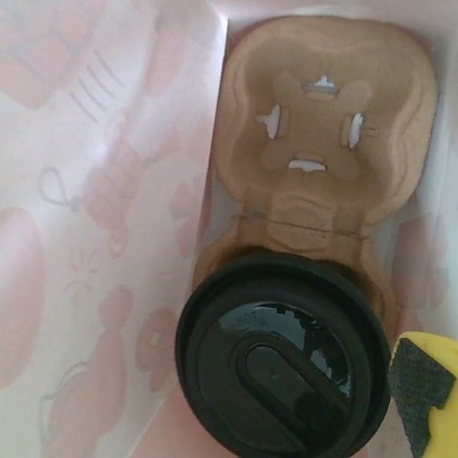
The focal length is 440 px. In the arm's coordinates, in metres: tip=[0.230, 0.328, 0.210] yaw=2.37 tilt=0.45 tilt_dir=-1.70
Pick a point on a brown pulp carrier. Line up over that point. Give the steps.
Brown pulp carrier: pixel (320, 113)
Where the gripper would land: (252, 226)
Offset right in the image: about 0.035 m
Offset up in the image: about 0.061 m
Image right, in the arm's axes = (cos(yaw), sin(yaw)) = (cos(2.37), sin(2.37)) = (-0.717, 0.697)
Image up, in the arm's axes = (-sin(yaw), cos(yaw)) = (-0.697, -0.717)
Move = offset right * image right + offset up * image up = 0.035 * (-0.717, 0.697) + 0.061 * (-0.697, -0.717) = (-0.068, -0.019) m
Goal = tip + move = (0.230, 0.328) + (-0.068, -0.019) = (0.162, 0.309) m
Distance to move = sqrt((-0.068)^2 + (-0.019)^2) = 0.071 m
Lined up before moving (within 0.02 m)? 0.071 >= 0.02, so no
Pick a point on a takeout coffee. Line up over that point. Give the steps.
Takeout coffee: pixel (281, 364)
Where the gripper would land: (252, 226)
Offset right in the image: about 0.020 m
Offset up in the image: about -0.042 m
Image right, in the arm's axes = (cos(yaw), sin(yaw)) = (cos(2.37), sin(2.37)) = (-0.717, 0.697)
Image up, in the arm's axes = (-sin(yaw), cos(yaw)) = (-0.697, -0.717)
Move = offset right * image right + offset up * image up = 0.020 * (-0.717, 0.697) + (-0.042) * (-0.697, -0.717) = (0.015, 0.044) m
Goal = tip + move = (0.230, 0.328) + (0.015, 0.044) = (0.245, 0.372) m
Distance to move = sqrt(0.015^2 + 0.044^2) = 0.046 m
Lined up before moving (within 0.02 m)? 0.046 >= 0.02, so no
